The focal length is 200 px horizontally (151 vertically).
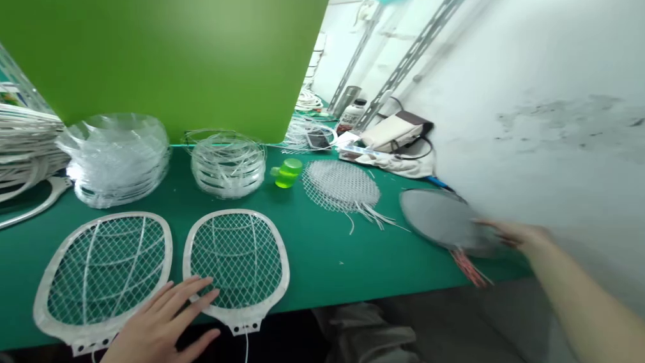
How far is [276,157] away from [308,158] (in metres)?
0.10

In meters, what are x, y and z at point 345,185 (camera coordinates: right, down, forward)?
(0.056, 0.013, 0.602)

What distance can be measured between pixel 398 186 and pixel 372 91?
607 mm

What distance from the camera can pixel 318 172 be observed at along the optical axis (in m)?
0.61

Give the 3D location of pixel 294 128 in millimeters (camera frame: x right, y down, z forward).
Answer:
(-97, -255, 721)

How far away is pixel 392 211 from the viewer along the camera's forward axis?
586mm

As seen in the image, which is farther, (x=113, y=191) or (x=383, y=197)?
(x=383, y=197)

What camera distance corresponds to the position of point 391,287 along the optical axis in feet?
1.40

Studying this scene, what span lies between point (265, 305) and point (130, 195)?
375 mm

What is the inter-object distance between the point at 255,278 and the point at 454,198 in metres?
0.62

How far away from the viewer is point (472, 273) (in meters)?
0.52

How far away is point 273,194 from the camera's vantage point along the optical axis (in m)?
0.50

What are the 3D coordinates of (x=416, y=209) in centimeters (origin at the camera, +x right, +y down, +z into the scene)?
(22.1, 8.8, 62.5)

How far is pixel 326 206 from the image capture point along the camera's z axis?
0.52 metres

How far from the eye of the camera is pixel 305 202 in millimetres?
508

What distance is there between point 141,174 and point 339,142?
0.65m

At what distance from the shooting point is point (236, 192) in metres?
0.41

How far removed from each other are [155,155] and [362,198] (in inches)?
20.52

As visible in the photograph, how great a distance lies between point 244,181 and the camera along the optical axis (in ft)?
1.42
